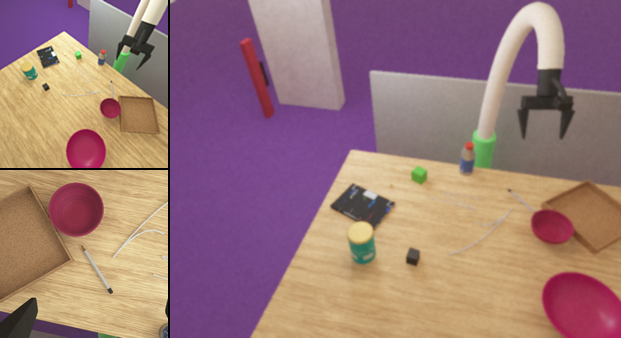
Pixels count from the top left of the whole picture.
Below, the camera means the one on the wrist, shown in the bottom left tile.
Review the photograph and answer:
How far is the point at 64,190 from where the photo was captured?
13.75 inches

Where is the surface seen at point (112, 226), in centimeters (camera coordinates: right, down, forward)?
(7.1, -6.9, 37.8)

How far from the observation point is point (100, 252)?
37.4 centimetres

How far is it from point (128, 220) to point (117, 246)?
71 millimetres

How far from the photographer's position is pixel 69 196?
0.367 m

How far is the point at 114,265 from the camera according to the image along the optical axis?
1.214 feet

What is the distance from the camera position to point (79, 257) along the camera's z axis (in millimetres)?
374

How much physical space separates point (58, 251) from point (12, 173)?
9.10 inches

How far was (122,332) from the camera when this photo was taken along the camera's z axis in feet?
1.172

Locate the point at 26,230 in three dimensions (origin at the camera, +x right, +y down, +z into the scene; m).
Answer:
(-0.140, -0.058, 0.381)

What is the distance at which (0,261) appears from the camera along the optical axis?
37.7 centimetres

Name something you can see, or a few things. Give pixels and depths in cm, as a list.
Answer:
- bowl (76,209): 38.0 cm
- tray (16,245): 37.8 cm
- pen (97,270): 36.1 cm

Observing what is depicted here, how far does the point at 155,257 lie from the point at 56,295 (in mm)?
256

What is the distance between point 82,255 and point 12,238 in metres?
0.174

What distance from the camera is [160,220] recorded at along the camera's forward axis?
375 millimetres
